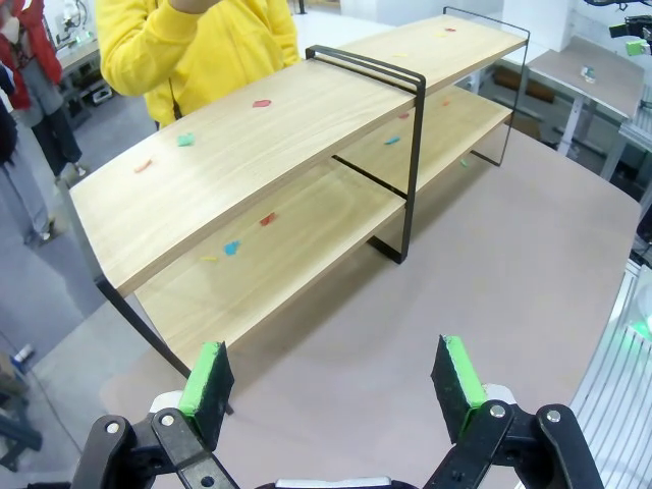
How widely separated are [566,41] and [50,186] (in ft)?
11.576

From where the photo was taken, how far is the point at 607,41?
5.151ft

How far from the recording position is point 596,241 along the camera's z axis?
27.18 inches

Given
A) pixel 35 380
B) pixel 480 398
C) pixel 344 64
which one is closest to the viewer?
pixel 480 398

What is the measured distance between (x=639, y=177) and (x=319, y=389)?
2030 millimetres

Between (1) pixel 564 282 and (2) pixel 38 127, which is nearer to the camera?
(1) pixel 564 282

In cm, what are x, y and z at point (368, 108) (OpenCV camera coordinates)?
(4.1, -18.2, 40.6)

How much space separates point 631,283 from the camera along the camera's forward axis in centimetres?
61.4

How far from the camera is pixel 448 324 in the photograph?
60.9 centimetres

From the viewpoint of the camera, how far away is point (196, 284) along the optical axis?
0.511m

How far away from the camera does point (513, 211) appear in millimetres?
765

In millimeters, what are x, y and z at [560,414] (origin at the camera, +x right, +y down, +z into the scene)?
(66, 44, 87)

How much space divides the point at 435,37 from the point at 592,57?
1.724 m

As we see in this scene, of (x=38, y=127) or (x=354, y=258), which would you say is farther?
(x=38, y=127)

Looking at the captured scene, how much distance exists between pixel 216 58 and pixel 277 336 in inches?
22.29

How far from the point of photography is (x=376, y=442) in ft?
1.624

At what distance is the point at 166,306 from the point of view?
0.491 meters

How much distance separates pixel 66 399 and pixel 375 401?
142.1cm

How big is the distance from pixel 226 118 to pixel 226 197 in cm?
15.6

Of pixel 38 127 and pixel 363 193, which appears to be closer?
pixel 363 193

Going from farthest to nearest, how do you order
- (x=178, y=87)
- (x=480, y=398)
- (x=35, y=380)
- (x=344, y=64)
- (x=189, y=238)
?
(x=35, y=380), (x=178, y=87), (x=344, y=64), (x=189, y=238), (x=480, y=398)

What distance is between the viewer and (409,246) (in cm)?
72.3

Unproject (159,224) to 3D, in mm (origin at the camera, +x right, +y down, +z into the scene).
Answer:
(-157, -35, 306)
